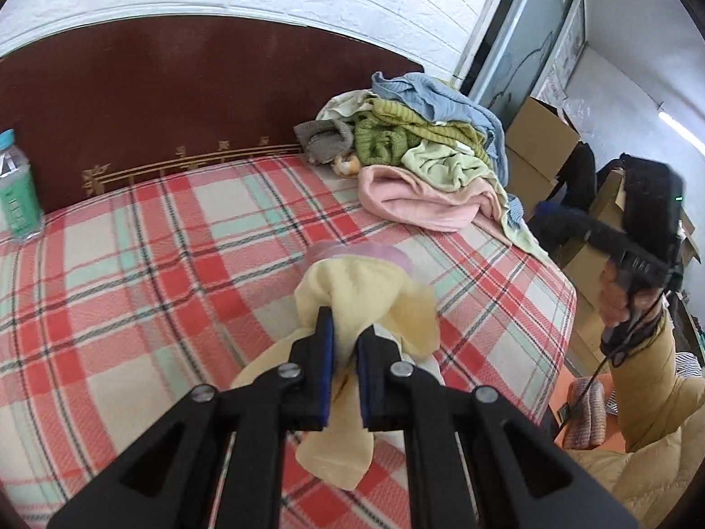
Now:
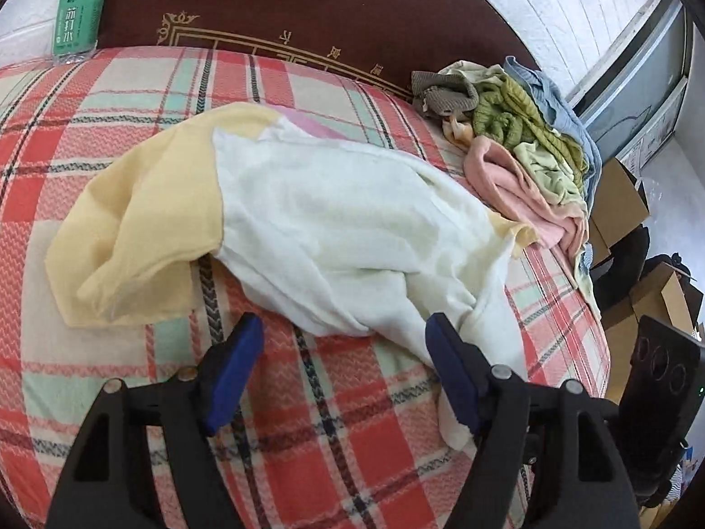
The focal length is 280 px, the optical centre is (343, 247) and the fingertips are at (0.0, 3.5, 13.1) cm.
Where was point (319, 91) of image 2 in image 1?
[221, 194]
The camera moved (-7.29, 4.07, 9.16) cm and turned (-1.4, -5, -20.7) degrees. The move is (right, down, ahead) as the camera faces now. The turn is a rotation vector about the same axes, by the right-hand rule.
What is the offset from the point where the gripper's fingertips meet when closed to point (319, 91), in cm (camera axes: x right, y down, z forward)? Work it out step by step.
In image 1: (221, 194)
Lens distortion: too large to triangulate
Estimated depth ≈ 27.5 cm
Right of the camera ≈ -2.6 cm
Down from the camera ≈ -17.3 cm
Offset = (right, down, depth) - fingertips = (-2.6, -17.3, 27.5) - (0.0, 3.5, 13.1) = (-2.6, -20.8, 14.4) cm
Is that point where the fingertips would close? no
